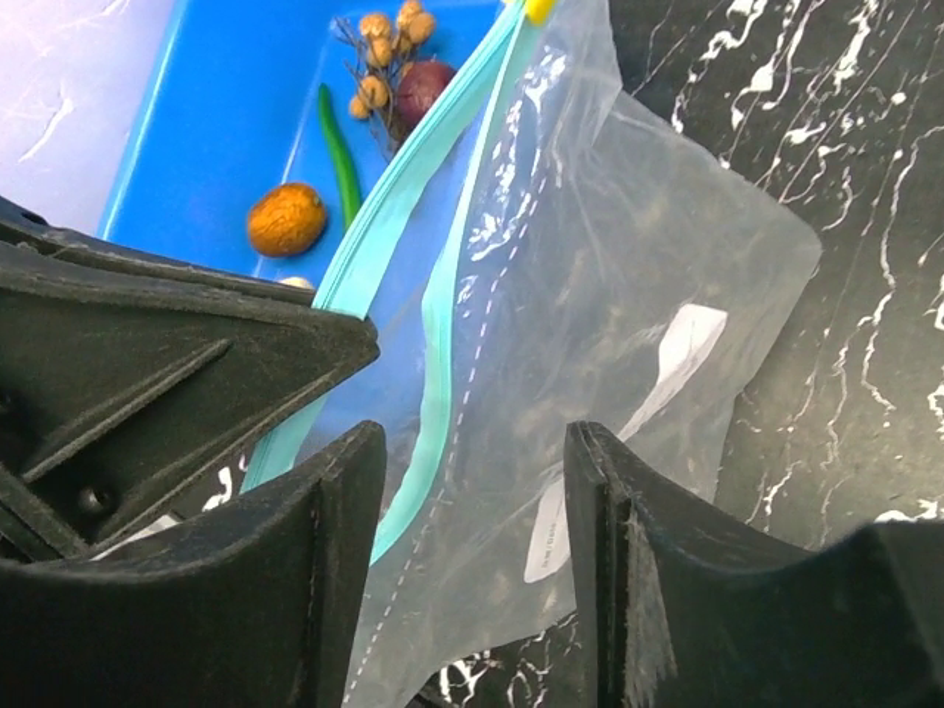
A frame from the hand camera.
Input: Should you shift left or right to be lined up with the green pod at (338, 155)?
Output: Left, judging by the image.
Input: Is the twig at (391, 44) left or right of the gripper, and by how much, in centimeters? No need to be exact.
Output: Roughly 7 centimeters left for the twig at (391, 44).
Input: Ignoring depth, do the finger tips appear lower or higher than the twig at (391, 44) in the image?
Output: In the image, the finger tips appear lower than the twig at (391, 44).
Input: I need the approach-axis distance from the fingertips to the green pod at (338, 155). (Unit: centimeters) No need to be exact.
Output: Approx. 39 centimeters.
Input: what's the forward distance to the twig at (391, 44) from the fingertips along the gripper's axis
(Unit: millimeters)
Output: 422 millimeters forward.
